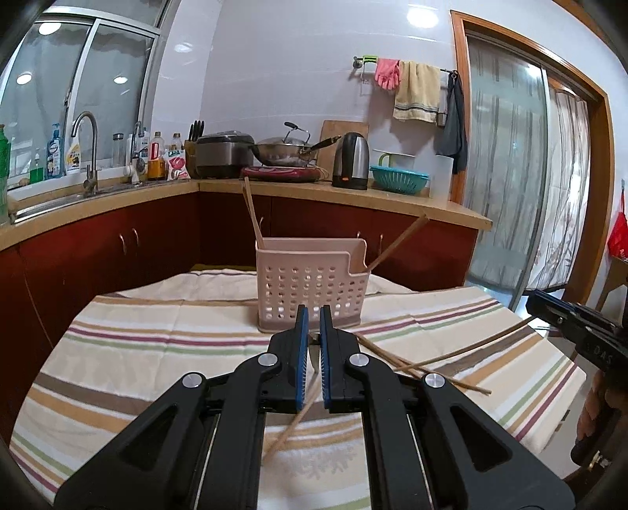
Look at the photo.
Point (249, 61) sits 120.0 centimetres from the camera.
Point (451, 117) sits 92.6 centimetres from the camera.
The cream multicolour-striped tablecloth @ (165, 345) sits 30.6 centimetres from the camera.
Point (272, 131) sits 132.0 centimetres from the camera.
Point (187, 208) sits 87.6 centimetres from the camera.
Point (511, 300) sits 134.0 centimetres from the camera.
